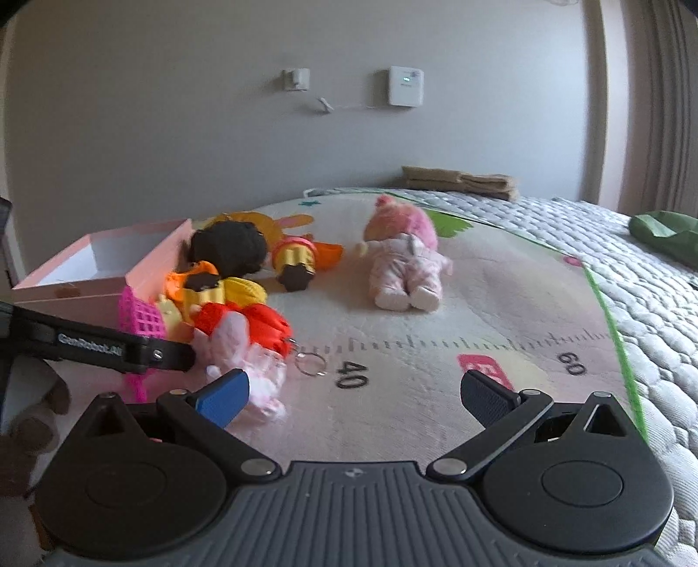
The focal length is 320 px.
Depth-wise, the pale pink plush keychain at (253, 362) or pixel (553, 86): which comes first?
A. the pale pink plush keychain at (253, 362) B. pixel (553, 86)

A.

